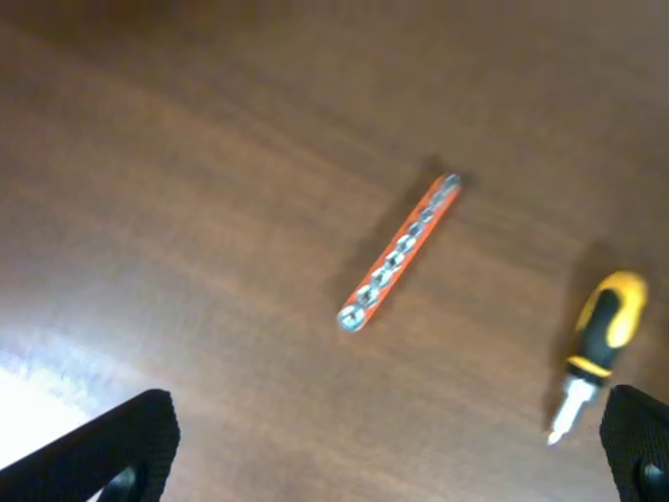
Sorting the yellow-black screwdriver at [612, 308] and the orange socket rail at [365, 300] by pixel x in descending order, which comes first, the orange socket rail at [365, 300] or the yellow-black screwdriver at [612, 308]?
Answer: the yellow-black screwdriver
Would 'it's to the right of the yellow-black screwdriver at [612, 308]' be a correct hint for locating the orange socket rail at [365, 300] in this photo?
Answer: no
